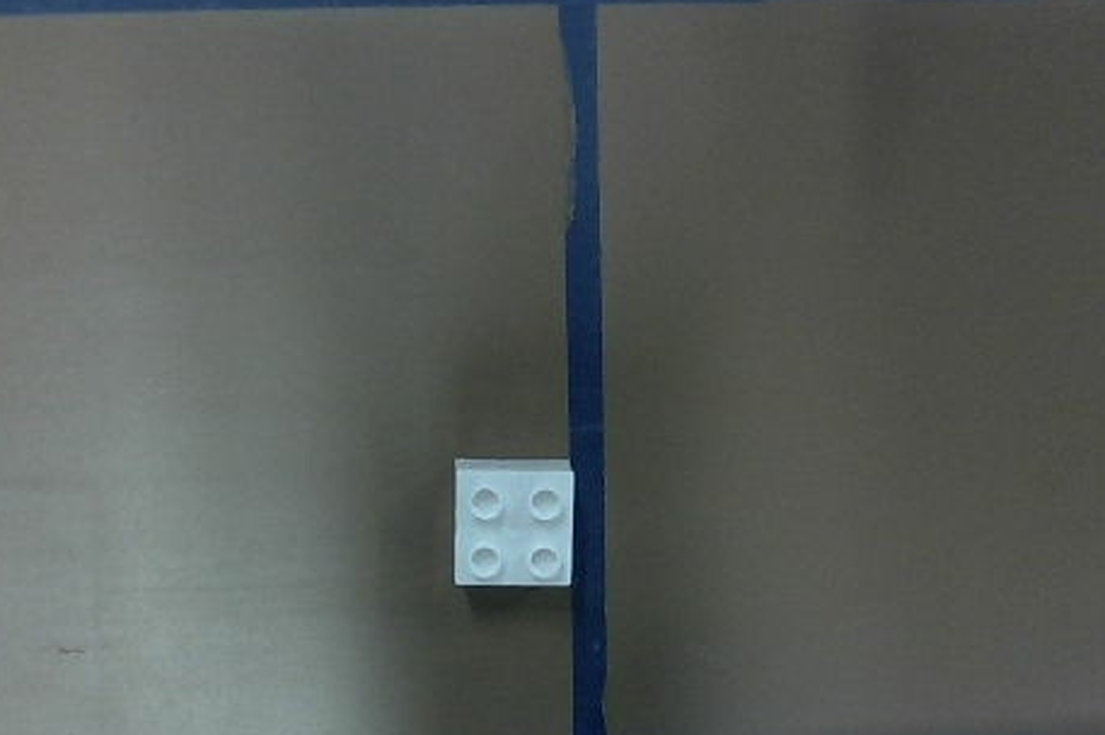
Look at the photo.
Tell me how far into the scene the white block sits, measured from the camera.
A) 57.7 cm
B) 29.9 cm
Answer:
B
Planning a pinch grasp: is the white block narrower than the 2 cm finger gap?
A) No
B) Yes
Answer:
A
